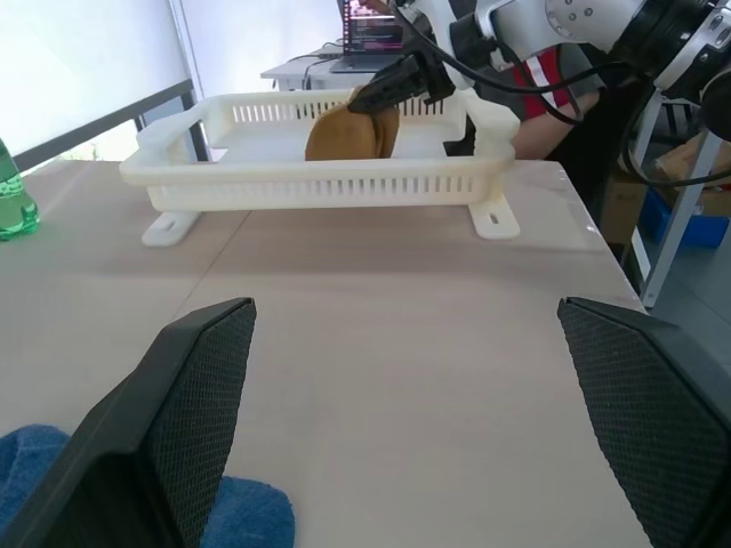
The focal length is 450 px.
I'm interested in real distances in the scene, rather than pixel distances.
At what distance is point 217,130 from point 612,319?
0.590 metres

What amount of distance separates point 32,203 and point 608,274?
0.623 meters

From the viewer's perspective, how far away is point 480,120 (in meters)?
0.431

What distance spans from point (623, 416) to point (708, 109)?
1.073 feet

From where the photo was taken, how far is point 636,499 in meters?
0.074

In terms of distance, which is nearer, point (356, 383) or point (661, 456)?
point (661, 456)

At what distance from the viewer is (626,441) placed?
0.077m

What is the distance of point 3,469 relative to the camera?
252 mm

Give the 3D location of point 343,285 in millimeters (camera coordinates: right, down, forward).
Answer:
(-21, 9, 404)

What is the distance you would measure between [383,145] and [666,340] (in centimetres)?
41.3

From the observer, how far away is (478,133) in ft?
1.399

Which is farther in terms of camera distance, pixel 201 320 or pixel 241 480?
pixel 241 480

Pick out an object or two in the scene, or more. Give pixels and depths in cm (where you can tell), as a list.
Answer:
- person [553,98]
- mustard sock [348,131]: 43.8 cm
- basket [319,182]: 37.5 cm

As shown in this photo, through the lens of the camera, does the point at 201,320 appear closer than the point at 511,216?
Yes

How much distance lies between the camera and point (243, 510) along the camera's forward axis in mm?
222

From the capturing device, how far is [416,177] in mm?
361

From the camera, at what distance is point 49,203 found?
59.9cm

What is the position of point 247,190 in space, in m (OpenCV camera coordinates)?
(-0.104, -0.075, 0.390)
